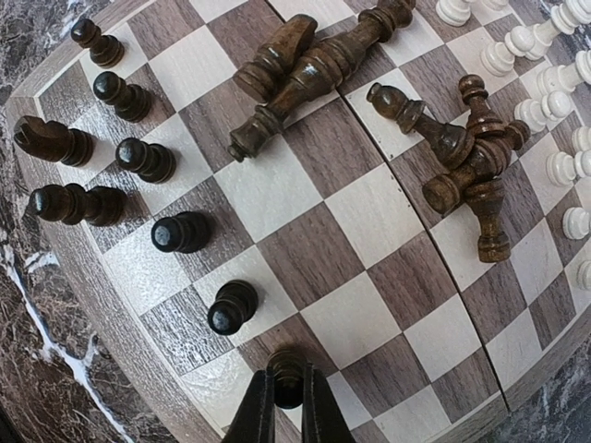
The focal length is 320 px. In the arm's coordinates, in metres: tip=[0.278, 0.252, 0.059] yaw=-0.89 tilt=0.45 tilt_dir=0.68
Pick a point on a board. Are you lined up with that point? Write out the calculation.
Board: at (431, 341)
Spot straight below the gripper: (288, 362)
Gap right in the image: about 0.060 m
Gap up in the image: about 0.003 m
Image right, in the arm's axes = (cos(yaw), sin(yaw)) = (cos(-0.89), sin(-0.89)) = (0.629, -0.777)
Image up, in the arm's axes = (-sin(yaw), cos(yaw)) = (0.777, 0.629)
Move = gap right * image right + gap up * image up = 0.060 * (0.629, -0.777) + 0.003 * (0.777, 0.629) = (0.040, -0.045) m
Goal = tip + move = (0.278, 0.252) + (0.040, -0.045) = (0.318, 0.207) m
Length of the move = sqrt(0.040^2 + (-0.045)^2) = 0.060 m
Lined up (within 0.02 m)? 0.060 >= 0.02, so no
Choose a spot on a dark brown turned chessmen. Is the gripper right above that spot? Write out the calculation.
Dark brown turned chessmen: at (50, 142)
Spot straight below the gripper: (288, 362)
Gap right in the image: about -0.086 m
Gap up in the image: about 0.081 m
Image right, in the arm's axes = (cos(yaw), sin(yaw)) = (cos(-0.89), sin(-0.89)) = (0.629, -0.777)
Image up, in the arm's axes = (-sin(yaw), cos(yaw)) = (0.777, 0.629)
Move = gap right * image right + gap up * image up = -0.086 * (0.629, -0.777) + 0.081 * (0.777, 0.629) = (0.009, 0.118) m
Goal = tip + move = (0.278, 0.252) + (0.009, 0.118) = (0.287, 0.370) m
Length of the move = sqrt(0.009^2 + 0.118^2) = 0.118 m
Lined up (within 0.02 m)? 0.118 >= 0.02, so no
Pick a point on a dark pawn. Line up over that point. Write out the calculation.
Dark pawn: at (235, 305)
Spot straight below the gripper: (288, 362)
Gap right in the image: about -0.016 m
Gap up in the image: about 0.027 m
Image right, in the arm's axes = (cos(yaw), sin(yaw)) = (cos(-0.89), sin(-0.89)) = (0.629, -0.777)
Image up, in the arm's axes = (-sin(yaw), cos(yaw)) = (0.777, 0.629)
Move = gap right * image right + gap up * image up = -0.016 * (0.629, -0.777) + 0.027 * (0.777, 0.629) = (0.011, 0.029) m
Goal = tip + move = (0.278, 0.252) + (0.011, 0.029) = (0.289, 0.281) m
Length of the move = sqrt(0.011^2 + 0.029^2) = 0.031 m
Lined up to begin with (within 0.02 m)? 0.031 >= 0.02, so no
